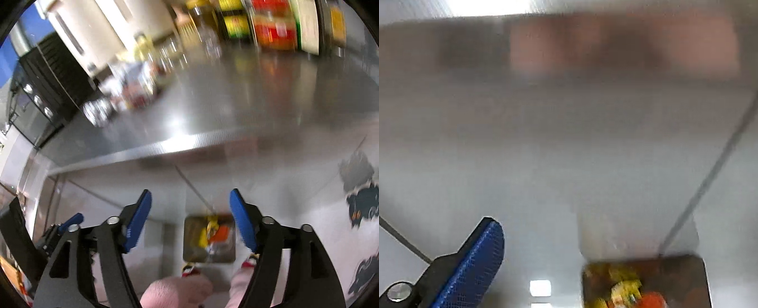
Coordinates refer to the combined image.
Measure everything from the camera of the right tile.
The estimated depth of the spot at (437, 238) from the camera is 16.3 in.
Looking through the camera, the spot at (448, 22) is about 4.8 in away.
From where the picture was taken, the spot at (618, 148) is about 9.7 in away.
